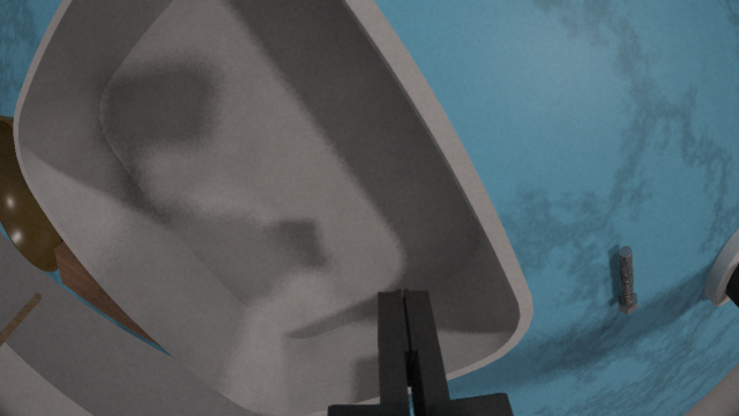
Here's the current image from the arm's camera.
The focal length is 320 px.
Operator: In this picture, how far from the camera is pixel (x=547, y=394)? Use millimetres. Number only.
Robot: 238
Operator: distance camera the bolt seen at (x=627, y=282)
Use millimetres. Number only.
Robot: 159
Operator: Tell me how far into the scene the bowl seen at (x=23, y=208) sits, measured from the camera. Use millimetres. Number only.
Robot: 144
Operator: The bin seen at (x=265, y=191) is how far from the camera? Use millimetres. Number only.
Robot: 146
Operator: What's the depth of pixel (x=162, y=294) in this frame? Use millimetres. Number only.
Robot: 131
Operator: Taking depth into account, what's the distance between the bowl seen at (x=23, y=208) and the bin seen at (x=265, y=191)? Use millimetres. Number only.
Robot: 231
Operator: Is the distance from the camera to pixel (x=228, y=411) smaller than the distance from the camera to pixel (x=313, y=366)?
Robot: Nope.
